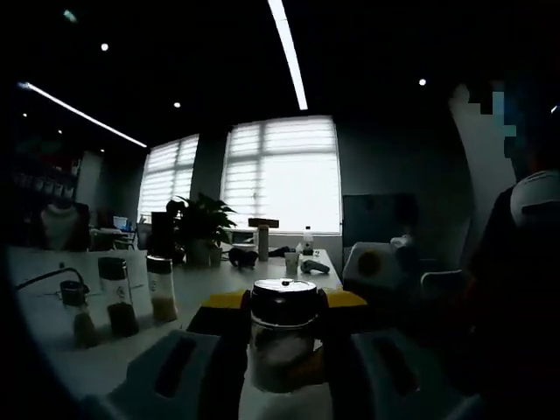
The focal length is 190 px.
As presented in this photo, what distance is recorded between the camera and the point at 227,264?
0.881 m

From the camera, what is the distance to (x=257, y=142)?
8.839 feet

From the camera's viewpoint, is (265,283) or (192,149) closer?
(265,283)

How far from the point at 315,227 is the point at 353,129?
1.482m

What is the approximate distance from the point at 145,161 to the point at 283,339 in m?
4.596

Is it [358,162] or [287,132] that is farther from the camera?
[287,132]

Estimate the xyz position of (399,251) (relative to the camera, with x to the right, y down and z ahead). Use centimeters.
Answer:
(11.6, 4.3, 15.9)

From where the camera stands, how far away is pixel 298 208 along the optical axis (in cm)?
242.6

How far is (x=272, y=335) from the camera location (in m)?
0.094

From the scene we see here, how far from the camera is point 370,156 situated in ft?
7.137

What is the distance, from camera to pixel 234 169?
8.921 feet

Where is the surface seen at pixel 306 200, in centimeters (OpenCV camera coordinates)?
(26.8, -11.6, 241.4)

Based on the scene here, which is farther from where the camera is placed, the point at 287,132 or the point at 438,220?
the point at 287,132

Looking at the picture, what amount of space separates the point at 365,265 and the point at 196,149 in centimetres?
338.5

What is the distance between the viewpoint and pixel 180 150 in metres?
3.039

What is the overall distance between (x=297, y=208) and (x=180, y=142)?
2720mm

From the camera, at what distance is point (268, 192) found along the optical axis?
254.8 cm

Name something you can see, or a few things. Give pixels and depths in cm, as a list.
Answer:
- bottle (280, 350): 9.1 cm
- potted plant (199, 228): 84.0 cm
